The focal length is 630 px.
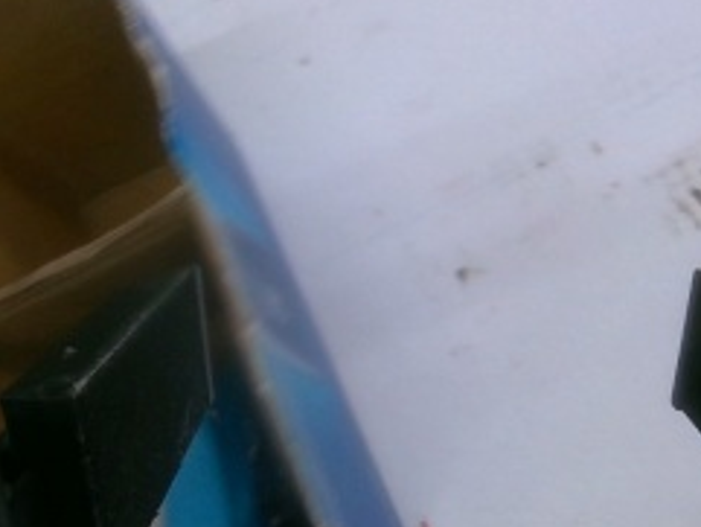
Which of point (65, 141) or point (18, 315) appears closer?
point (18, 315)

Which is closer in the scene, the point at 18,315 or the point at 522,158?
the point at 18,315

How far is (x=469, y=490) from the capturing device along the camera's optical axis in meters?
0.32

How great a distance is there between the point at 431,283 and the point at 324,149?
0.10 meters

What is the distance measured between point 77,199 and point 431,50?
0.21 m

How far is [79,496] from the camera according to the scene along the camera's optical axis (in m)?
0.07

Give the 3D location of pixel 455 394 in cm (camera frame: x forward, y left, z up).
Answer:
(32.7, -5.5, -6.9)

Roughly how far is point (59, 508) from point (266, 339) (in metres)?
0.12

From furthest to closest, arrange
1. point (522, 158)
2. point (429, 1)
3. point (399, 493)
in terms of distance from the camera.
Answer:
point (429, 1) > point (522, 158) > point (399, 493)

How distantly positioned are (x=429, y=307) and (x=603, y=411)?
10.5 cm

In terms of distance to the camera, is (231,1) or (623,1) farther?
(231,1)

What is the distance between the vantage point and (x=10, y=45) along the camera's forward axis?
0.23 metres

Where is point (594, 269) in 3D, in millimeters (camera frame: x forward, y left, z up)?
(331, -131, -3)

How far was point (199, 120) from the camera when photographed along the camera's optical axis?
26.2 cm

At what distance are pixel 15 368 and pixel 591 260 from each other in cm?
27.2

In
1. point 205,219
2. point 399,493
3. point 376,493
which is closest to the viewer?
point 205,219

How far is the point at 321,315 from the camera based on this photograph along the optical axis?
1.123 feet

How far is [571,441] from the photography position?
31.6cm

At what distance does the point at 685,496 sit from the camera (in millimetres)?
305

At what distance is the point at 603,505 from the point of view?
1.011ft

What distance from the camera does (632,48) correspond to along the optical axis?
1.158 ft

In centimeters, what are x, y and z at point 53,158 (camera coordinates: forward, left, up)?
(30.7, 14.1, 5.0)

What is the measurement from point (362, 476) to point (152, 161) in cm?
19.9
